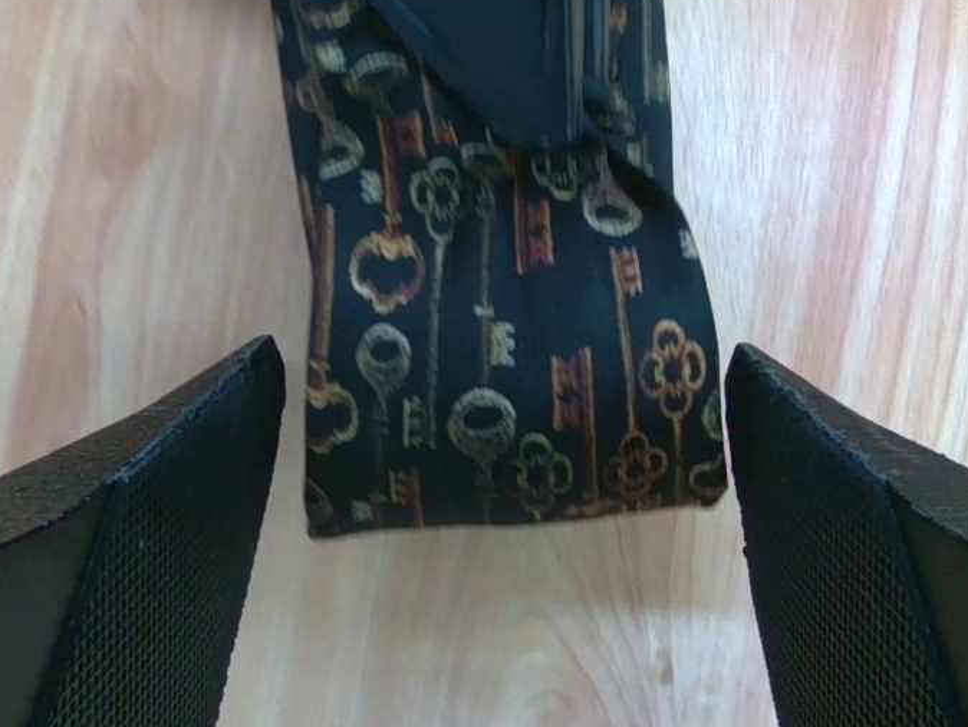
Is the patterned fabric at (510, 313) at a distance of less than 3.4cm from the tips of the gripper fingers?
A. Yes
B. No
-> A
